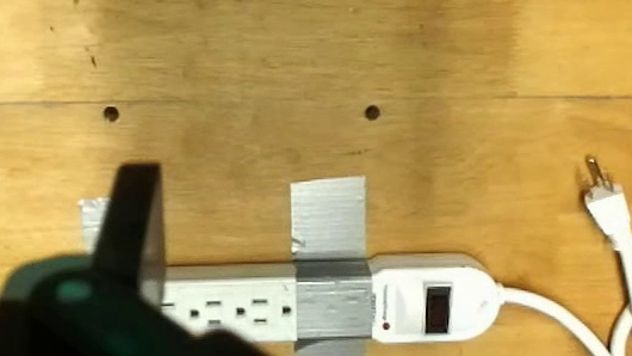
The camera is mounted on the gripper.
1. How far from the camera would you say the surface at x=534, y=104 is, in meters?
approximately 0.545 meters
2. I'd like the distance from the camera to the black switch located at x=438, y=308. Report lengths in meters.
approximately 0.548 meters
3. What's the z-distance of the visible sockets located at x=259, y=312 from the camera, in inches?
approximately 21.5 inches
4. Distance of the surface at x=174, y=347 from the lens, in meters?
approximately 0.093 meters
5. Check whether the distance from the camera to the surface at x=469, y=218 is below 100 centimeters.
yes
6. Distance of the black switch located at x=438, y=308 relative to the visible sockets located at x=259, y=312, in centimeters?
approximately 11.1 centimeters
